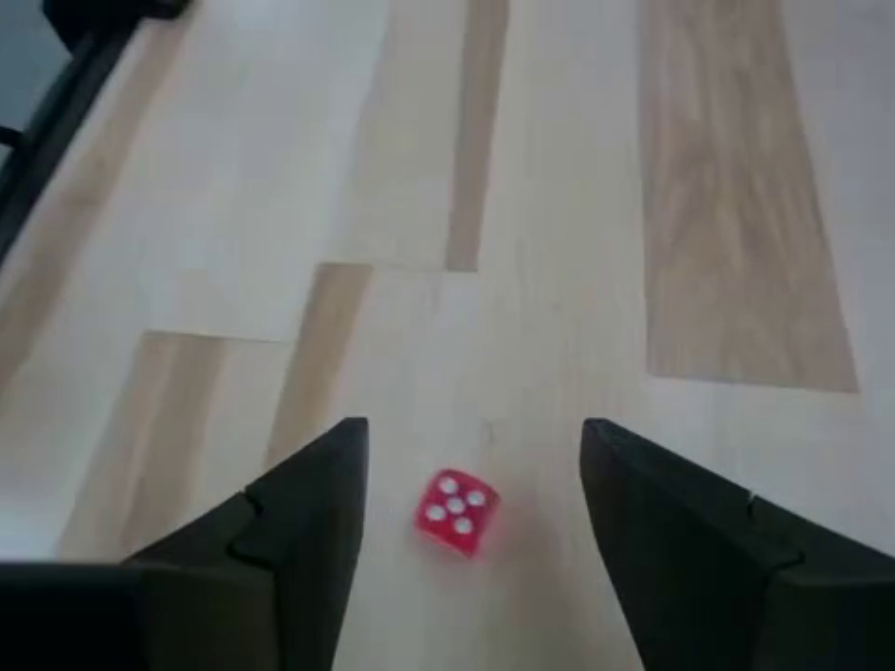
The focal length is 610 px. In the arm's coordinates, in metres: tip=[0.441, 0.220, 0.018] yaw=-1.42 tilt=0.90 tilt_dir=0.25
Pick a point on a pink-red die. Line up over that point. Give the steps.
Pink-red die: pixel (457, 506)
Going straight down, the gripper lands at: (481, 488)
Error right in the picture ≈ -0.005 m
Error up in the picture ≈ -0.004 m
Picture right, in the arm's axes = (cos(yaw), sin(yaw)) = (cos(-1.42), sin(-1.42)) = (0.150, -0.989)
Picture up, in the arm's axes = (-sin(yaw), cos(yaw)) = (0.989, 0.150)
Move = error right · picture right + error up · picture up = -0.005 · (0.150, -0.989) + (-0.004) · (0.989, 0.150) = (-0.005, 0.004) m
New position = tip + move = (0.441, 0.220) + (-0.005, 0.004) = (0.436, 0.224) m
Length of the move = √((-0.005)² + 0.004²) = 0.006 m
Lined up to begin with (within 0.02 m)? 0.006 < 0.02, so yes
